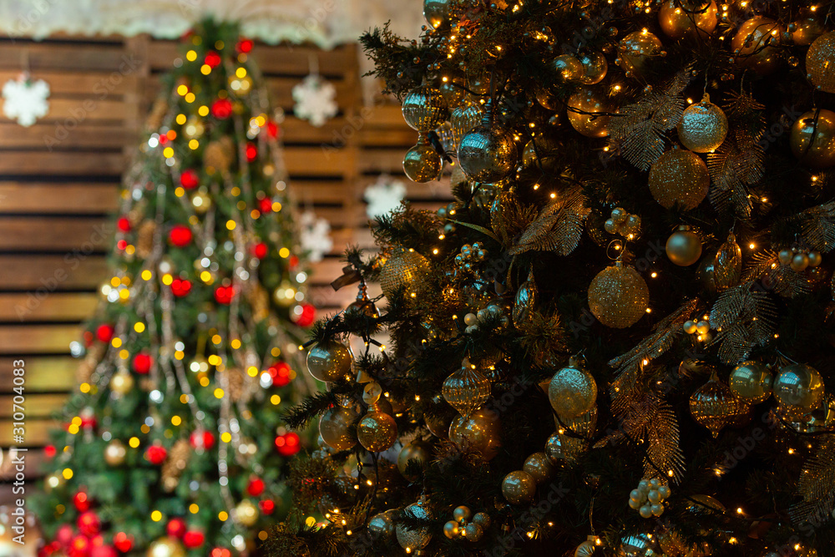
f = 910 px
From this photo, how wide is the glass ornament ball at 679,179? In cm, please.
=> 7.3 centimetres.
From this photo, how wide is the white snowflake ornament at 315,100? In cm, please.
=> 16.1 centimetres.
From this photo, how wide is the gold ornament ball at 618,296? In cm, please.
=> 7.6 centimetres.
Pick the nearer of the white snowflake ornament at 315,100 and the glass ornament ball at 679,179.
=> The glass ornament ball.
I need the actual distance from the white snowflake ornament at 315,100 to the gold ornament ball at 618,296, not the on-screen one. In cm, please.
=> 236.7 centimetres.
